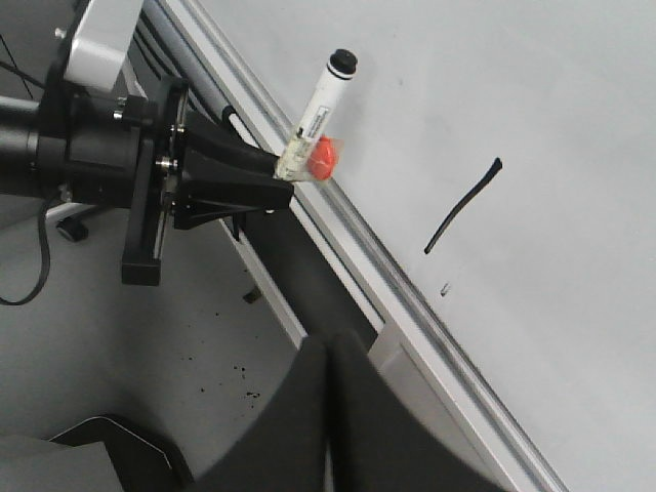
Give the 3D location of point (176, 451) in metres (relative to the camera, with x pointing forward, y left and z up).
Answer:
(1.035, 0.318, -0.443)

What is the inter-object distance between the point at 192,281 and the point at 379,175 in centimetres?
100.5

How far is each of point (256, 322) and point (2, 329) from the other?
1.834 feet

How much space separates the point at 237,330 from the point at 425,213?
0.969 m

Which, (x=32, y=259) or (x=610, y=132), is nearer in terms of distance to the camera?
(x=610, y=132)

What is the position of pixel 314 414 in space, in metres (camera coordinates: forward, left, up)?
(0.078, 0.003, -0.028)

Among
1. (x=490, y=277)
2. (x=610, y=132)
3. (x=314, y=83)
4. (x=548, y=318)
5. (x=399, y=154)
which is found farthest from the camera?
(x=314, y=83)

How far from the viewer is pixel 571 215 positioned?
20.6 cm

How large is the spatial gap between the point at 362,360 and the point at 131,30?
0.203 metres

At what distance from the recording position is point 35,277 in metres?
1.200

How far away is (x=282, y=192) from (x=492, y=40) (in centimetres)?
15.1

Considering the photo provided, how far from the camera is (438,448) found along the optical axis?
69mm

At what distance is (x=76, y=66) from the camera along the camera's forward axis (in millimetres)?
229

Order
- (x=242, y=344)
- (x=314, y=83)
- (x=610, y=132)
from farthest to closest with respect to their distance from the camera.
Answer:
1. (x=242, y=344)
2. (x=314, y=83)
3. (x=610, y=132)

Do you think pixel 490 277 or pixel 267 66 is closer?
pixel 490 277

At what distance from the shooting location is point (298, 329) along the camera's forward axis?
0.701 m

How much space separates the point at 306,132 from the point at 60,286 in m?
1.125

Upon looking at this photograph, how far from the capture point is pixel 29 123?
258mm

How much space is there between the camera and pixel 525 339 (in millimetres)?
267

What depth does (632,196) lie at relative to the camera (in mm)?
179

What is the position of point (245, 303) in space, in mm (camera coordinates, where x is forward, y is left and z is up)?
(1228, 212, -168)

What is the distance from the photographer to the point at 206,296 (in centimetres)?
122.6

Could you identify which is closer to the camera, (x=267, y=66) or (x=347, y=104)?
(x=347, y=104)
